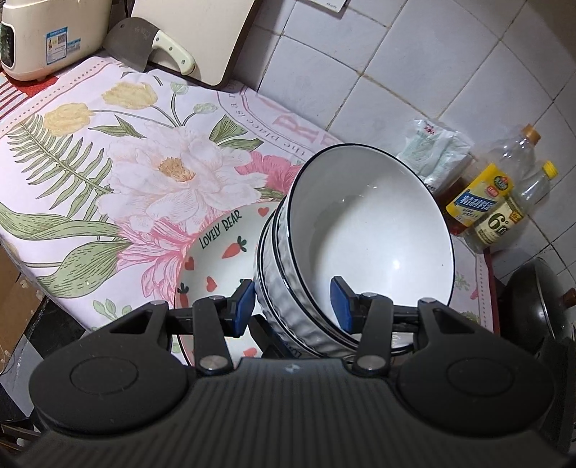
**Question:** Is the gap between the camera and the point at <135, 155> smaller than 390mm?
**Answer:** Yes.

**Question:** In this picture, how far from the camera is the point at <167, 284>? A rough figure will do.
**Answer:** 219mm.

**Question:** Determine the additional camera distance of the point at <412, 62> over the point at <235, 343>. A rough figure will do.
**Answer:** 145mm.

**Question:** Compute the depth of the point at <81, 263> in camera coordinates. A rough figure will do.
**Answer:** 191mm.

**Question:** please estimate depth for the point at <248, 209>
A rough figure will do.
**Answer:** 241mm.

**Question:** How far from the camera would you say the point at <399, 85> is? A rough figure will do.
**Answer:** 372mm.

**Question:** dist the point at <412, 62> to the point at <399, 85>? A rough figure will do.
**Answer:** 47mm.

